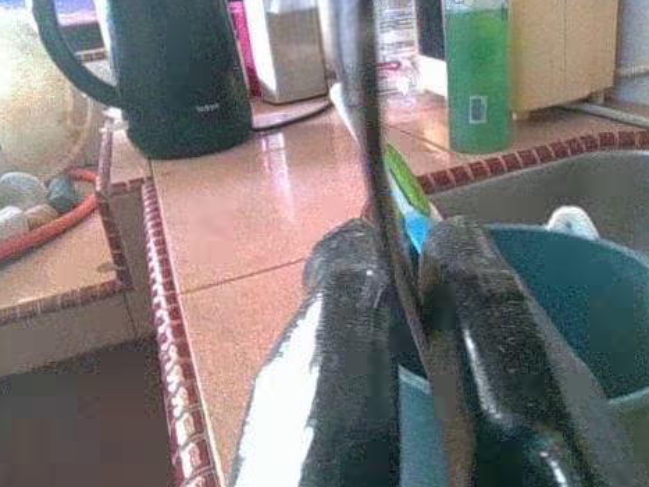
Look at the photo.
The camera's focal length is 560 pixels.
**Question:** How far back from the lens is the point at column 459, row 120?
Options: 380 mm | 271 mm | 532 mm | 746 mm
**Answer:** 532 mm

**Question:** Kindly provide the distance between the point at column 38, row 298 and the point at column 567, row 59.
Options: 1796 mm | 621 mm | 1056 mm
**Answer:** 621 mm

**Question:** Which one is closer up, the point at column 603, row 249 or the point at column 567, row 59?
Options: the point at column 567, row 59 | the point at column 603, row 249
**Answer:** the point at column 603, row 249

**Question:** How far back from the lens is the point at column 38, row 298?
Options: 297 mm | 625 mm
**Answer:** 625 mm

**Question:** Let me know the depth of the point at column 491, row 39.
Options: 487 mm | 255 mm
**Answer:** 487 mm

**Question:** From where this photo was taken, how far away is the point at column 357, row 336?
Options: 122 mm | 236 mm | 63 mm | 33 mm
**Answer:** 63 mm

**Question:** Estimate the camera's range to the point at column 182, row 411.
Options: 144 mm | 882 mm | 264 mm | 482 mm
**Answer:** 264 mm

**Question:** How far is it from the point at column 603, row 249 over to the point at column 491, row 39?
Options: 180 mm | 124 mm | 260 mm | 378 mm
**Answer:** 378 mm

